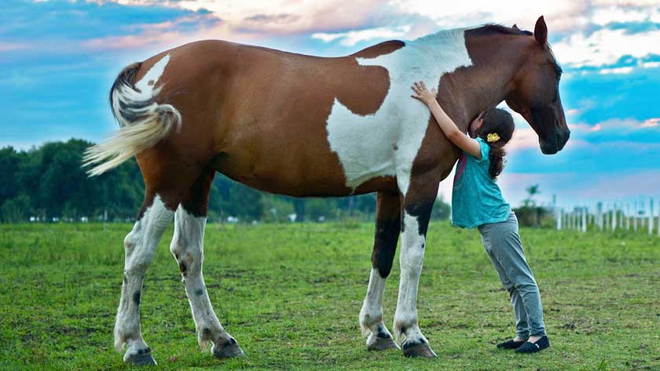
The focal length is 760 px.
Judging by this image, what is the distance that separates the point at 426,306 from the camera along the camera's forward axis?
8.72 m

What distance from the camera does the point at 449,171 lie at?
5.83 m

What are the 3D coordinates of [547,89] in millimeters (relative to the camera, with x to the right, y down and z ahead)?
(1847, -822, 6426)

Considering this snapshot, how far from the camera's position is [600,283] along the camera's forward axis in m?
10.7

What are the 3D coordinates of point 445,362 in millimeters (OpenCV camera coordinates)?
(831, 1273, 5418)

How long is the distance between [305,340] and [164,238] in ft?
47.2

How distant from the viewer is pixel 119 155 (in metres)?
5.30

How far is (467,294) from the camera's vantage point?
9695mm

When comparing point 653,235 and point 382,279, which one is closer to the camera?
point 382,279

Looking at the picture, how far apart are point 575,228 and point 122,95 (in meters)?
30.1

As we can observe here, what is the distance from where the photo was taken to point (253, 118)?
541 centimetres

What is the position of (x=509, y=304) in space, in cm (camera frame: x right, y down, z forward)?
(206, 137, 869)

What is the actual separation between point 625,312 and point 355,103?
4250 millimetres

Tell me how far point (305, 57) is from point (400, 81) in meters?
0.76

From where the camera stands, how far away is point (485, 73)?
6230mm

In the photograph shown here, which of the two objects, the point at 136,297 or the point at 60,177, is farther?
the point at 60,177

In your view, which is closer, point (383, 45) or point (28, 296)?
point (383, 45)

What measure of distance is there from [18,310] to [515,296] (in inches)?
214

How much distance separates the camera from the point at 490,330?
6.98 m

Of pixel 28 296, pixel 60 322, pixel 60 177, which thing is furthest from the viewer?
pixel 60 177

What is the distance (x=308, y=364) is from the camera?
18.1ft

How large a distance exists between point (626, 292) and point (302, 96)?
6.01 meters

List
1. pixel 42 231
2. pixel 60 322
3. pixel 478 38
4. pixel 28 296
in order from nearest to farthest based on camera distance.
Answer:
pixel 478 38
pixel 60 322
pixel 28 296
pixel 42 231
